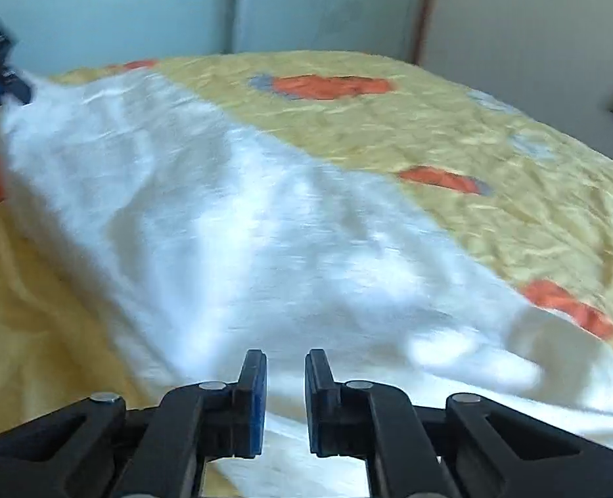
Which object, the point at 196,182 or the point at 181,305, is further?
the point at 196,182

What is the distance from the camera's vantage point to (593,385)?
0.199 metres

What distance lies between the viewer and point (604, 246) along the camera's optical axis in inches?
15.34

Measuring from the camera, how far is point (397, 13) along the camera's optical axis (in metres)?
1.465

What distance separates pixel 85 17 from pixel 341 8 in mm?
733

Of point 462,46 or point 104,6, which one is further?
point 462,46

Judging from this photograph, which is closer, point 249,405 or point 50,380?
point 249,405

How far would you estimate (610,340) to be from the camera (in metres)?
0.279

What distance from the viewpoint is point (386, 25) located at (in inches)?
57.27

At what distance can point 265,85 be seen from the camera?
575mm

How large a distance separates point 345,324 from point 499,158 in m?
0.369

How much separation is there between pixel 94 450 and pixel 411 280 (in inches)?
9.50

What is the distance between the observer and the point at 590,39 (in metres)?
1.181

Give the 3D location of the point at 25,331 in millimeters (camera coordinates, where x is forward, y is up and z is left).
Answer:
(202, -39, 132)

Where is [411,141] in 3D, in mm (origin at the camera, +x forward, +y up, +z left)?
(516, 116, -114)

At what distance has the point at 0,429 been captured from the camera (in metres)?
0.160

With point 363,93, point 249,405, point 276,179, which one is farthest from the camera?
point 363,93

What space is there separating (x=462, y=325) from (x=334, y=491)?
12.5cm

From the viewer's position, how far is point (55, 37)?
32.65 inches

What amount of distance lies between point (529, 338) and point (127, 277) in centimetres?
21.7

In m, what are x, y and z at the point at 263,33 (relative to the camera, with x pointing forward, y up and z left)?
(1.139, 0.538, 0.103)

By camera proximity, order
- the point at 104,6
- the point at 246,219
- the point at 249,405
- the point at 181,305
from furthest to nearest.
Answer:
the point at 104,6, the point at 246,219, the point at 181,305, the point at 249,405

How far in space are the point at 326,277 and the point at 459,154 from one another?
0.302 metres
